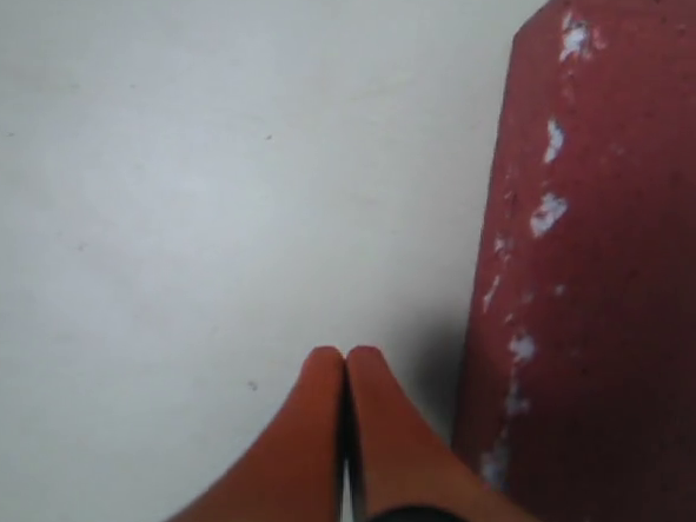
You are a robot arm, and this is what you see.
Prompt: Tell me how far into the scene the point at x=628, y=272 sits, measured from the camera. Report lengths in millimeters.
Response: Approx. 110 mm.

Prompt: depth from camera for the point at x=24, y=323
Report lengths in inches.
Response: Approx. 6.8 in.

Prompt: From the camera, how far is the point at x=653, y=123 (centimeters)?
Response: Approx. 10.9 cm.

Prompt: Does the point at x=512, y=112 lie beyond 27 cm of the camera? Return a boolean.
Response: False

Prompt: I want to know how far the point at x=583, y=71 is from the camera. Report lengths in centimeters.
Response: Approx. 11.0 cm.

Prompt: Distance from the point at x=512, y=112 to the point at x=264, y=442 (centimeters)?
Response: Approx. 10.5 cm.

